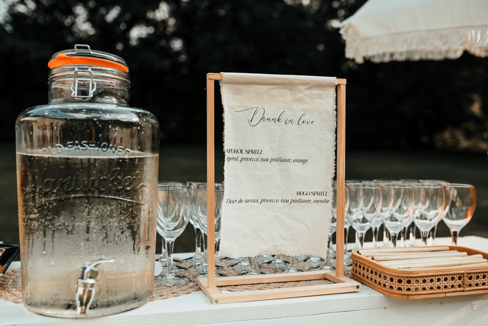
### So how far is the wine glass at (172, 225) from the glass beverage dispenser at (86, 190) (m)? A rough figure will do. Number only.
0.23

### Give me the range from the camera to the glass beverage dispenser. Report lengths in m. A rough figure will do. Number only.
0.91

### Depth check: which is nearer the camera, the metal clasp on lid at (81, 80) or the wooden menu stand?
metal clasp on lid

